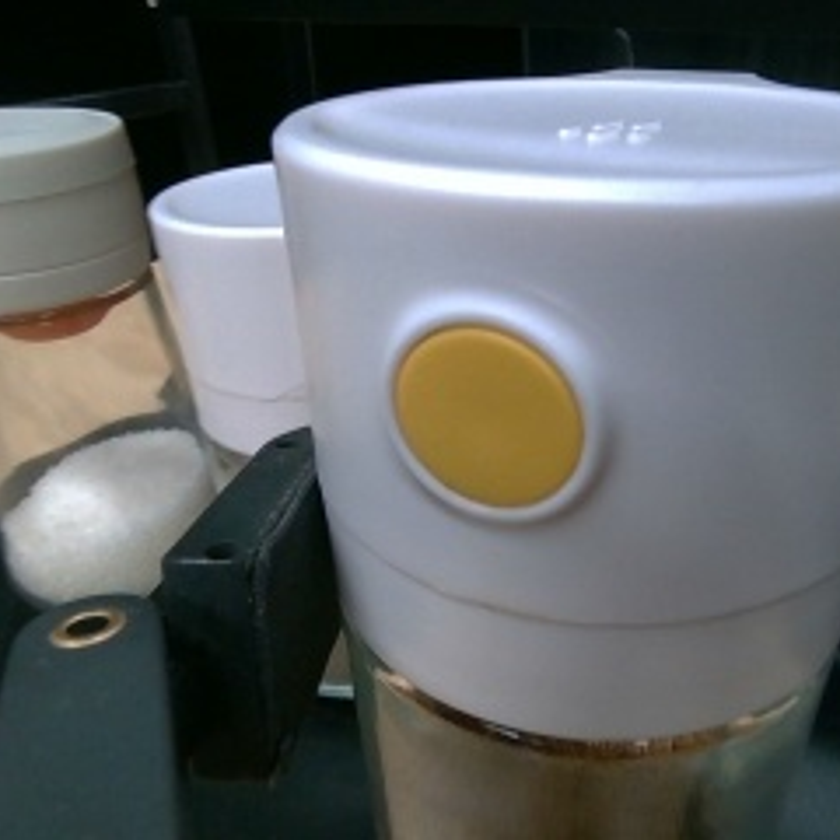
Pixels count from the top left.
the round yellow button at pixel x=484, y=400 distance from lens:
0.05 m
